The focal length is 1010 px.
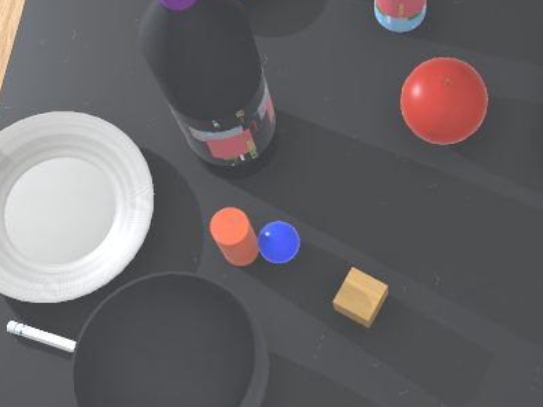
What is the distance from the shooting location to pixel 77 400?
2.906ft

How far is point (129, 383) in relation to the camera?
3.104 feet

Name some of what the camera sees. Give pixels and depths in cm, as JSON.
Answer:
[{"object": "pencil", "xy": [41, 336], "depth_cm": 96.8}, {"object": "plate", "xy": [54, 207], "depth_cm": 101.1}, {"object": "ball", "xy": [279, 241], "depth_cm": 94.0}]

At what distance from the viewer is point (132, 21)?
106.9 cm

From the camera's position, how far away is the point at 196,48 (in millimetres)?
762

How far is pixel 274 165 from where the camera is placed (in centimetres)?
100.5

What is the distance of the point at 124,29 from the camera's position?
3.500 feet

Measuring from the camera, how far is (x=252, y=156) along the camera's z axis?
0.961 m

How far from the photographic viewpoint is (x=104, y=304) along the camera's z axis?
0.909m

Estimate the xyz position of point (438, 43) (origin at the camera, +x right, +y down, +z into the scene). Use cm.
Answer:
(17.1, -16.5, 102.6)

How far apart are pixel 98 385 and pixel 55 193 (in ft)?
0.672

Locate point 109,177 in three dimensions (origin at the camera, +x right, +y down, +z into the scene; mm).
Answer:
(-160, -26, 1014)
